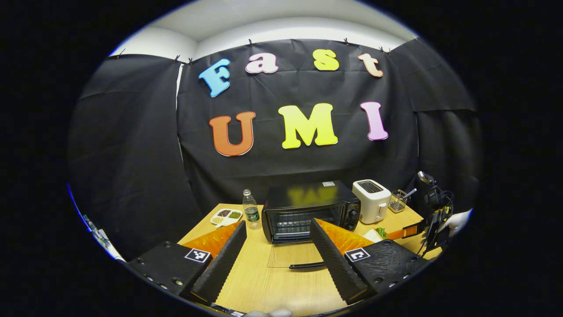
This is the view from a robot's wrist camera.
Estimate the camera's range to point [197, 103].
Approximately 749 millimeters
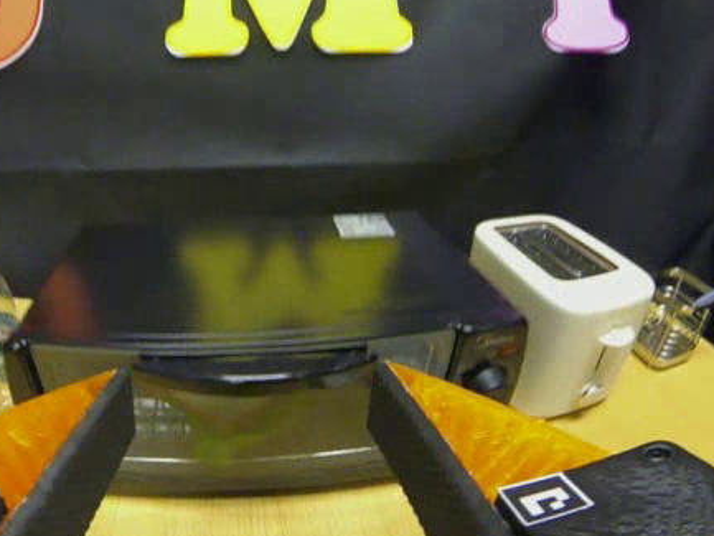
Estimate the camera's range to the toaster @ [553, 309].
Approximately 403 millimeters
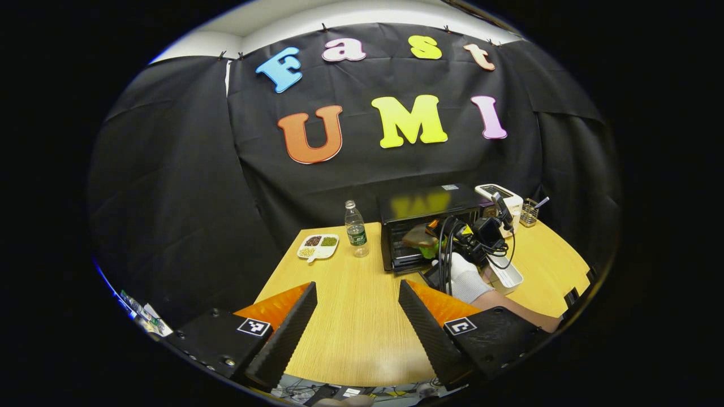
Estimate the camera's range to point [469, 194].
Approximately 477 millimeters
